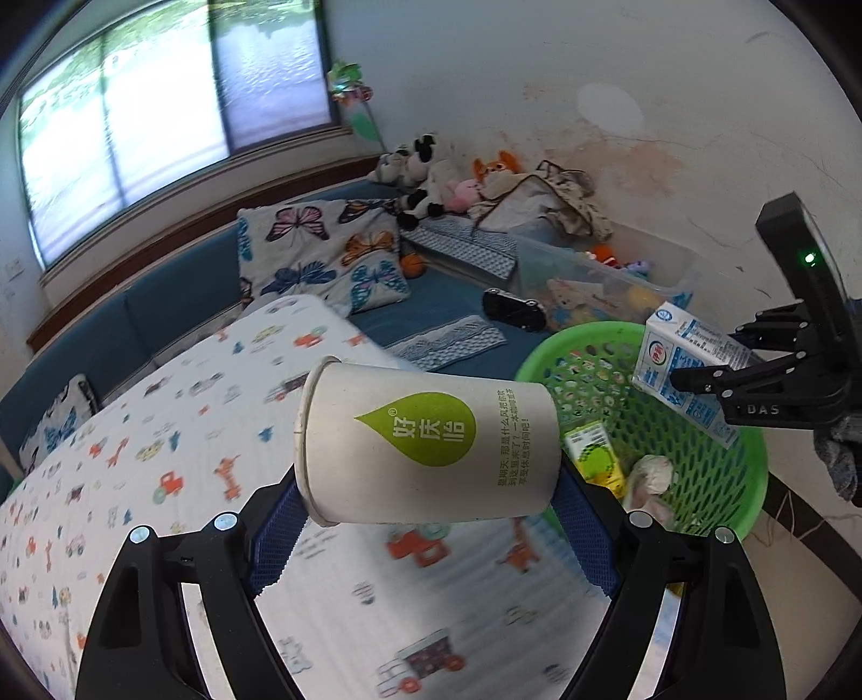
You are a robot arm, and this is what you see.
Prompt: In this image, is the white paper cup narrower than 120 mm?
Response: yep

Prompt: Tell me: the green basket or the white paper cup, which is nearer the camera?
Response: the white paper cup

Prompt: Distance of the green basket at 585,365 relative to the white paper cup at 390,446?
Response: 317 mm

